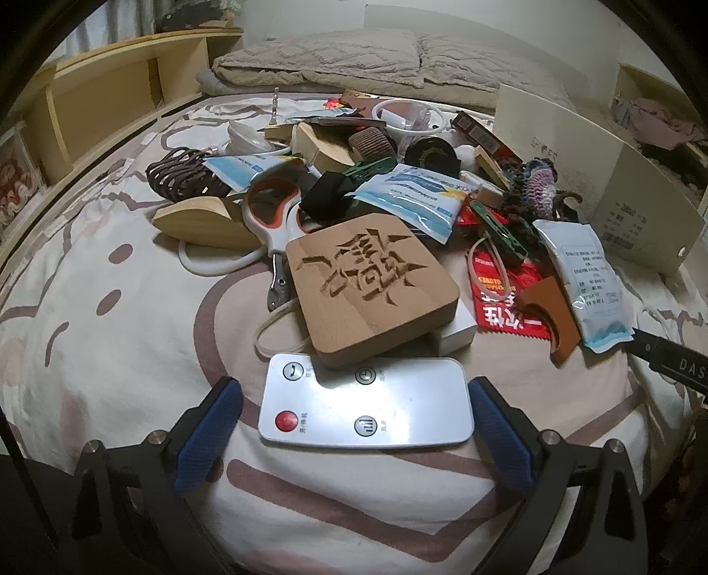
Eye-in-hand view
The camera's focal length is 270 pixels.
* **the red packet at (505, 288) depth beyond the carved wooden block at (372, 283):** 3 centimetres.
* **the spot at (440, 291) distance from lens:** 10 centimetres.
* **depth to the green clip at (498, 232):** 15 centimetres.
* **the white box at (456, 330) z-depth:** 10 centimetres.
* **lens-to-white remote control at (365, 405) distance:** 9 centimetres.
